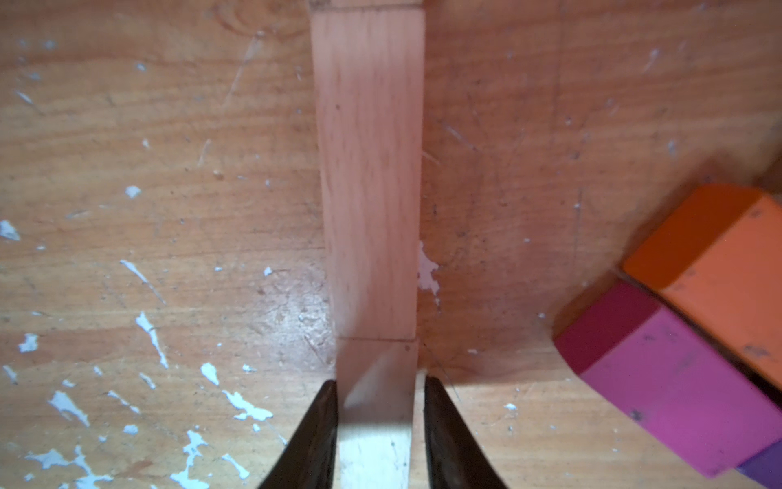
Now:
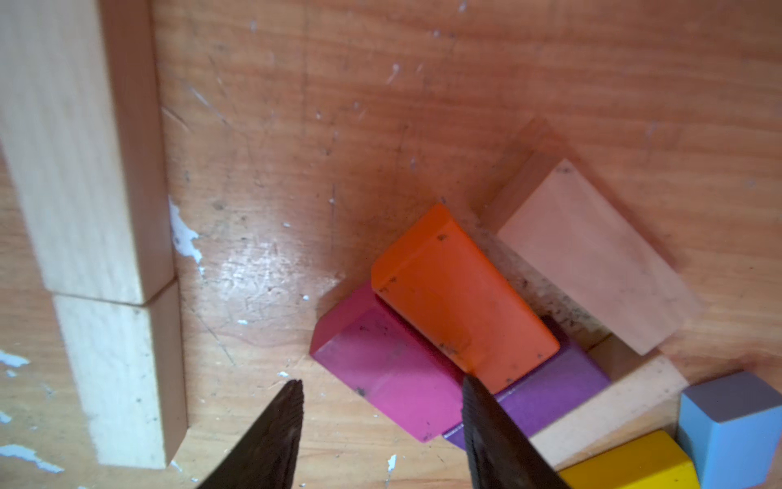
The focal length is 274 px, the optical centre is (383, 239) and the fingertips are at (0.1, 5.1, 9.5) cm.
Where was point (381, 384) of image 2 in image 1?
[663, 405]
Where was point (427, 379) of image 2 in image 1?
[723, 394]
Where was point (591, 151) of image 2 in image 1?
out of view
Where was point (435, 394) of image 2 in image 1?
[734, 413]
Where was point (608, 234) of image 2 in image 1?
out of view
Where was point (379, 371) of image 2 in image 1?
[663, 388]
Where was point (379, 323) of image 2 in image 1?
[668, 329]
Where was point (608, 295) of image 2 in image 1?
out of view
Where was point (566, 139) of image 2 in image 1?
out of view
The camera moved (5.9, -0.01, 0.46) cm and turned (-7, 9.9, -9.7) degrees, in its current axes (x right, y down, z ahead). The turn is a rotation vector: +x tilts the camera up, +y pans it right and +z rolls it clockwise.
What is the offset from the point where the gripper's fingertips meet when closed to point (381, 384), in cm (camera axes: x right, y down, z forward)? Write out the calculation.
Same point in image 1: (663, 405)
Lens distortion: small
With the camera's turn undone = (663, 405) rotated by (7, -9.9, 9.7) degrees = (545, 377)
Shift in x = 545 - 381 = 164 px
Pixels from centre = 545 - 383 = 162 px
Depth = (focal length · move right - pixels from centre · move ahead) / shift = (274 · 5.9 - 162 · 0.46) / 164 = (1616.6 - 74.52) / 164 = 1542.08 / 164 = 9.4 cm
Right of the camera ≈ -0.1 cm
Down from the camera ≈ 4.7 cm
From the fingertips = (right, down, depth) - fingertips = (-0.1, 4.7, 9.4) - (0.1, 5.1, 9.5) = (-0.2, -0.4, -0.1) cm
If I closed now, would that point be between the fingertips? yes
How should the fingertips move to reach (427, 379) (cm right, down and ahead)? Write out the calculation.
Same point in image 1: (723, 394)
Lens distortion: small
With the camera's turn undone = (723, 394) rotated by (7, -9.9, 9.7) degrees = (588, 372)
Shift in x = 588 - 427 = 161 px
Pixels from centre = 588 - 383 = 205 px
Depth = (focal length · move right - pixels from centre · move ahead) / shift = (274 · 5.9 - 205 · 0.46) / 161 = (1616.6 - 94.3) / 161 = 1522.3 / 161 = 9.5 cm
Right of the camera ≈ 1.5 cm
Down from the camera ≈ 4.5 cm
From the fingertips = (right, down, depth) - fingertips = (1.5, 4.5, 9.5) - (0.1, 5.1, 9.5) = (1.4, -0.6, 0.0) cm
If I closed now, would that point be between the fingertips? yes
